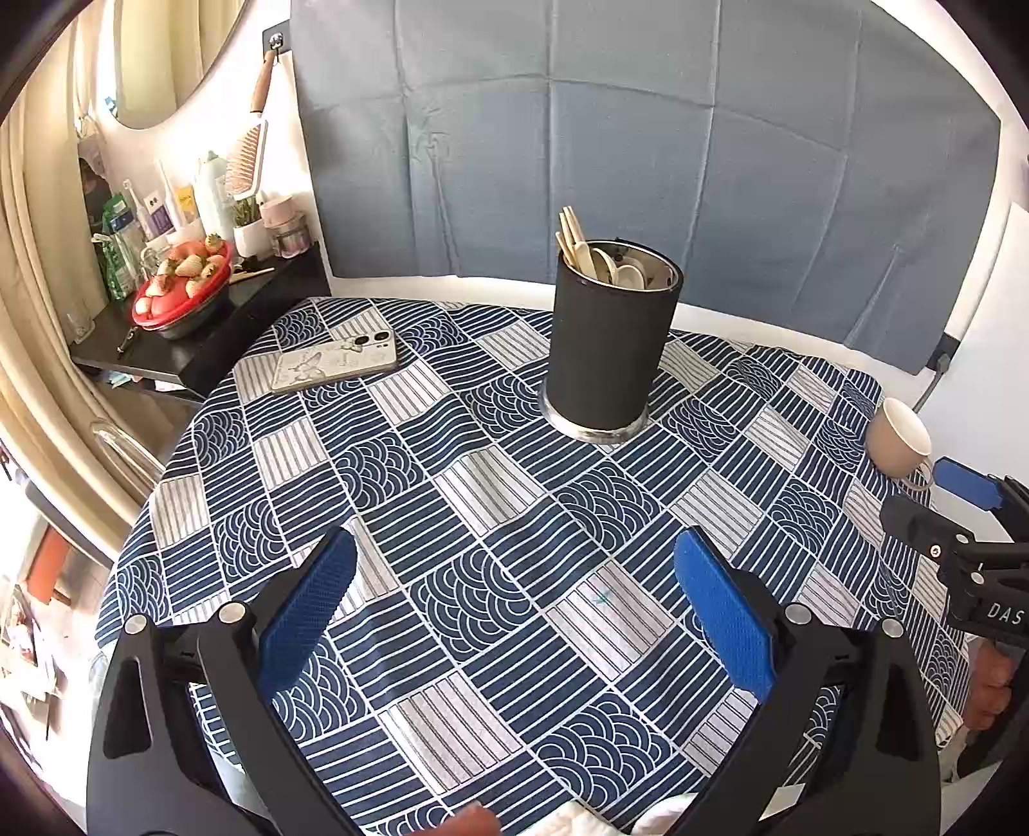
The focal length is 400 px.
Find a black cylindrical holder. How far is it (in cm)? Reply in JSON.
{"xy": [609, 348], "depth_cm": 30.8}
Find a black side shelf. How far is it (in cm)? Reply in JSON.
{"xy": [193, 334], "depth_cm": 40.7}
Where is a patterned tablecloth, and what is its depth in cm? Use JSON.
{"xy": [450, 514], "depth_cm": 32.3}
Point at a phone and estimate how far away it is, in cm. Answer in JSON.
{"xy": [335, 364], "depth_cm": 44.0}
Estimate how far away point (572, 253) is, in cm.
32.1
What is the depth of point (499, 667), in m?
0.238
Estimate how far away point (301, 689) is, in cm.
21.1
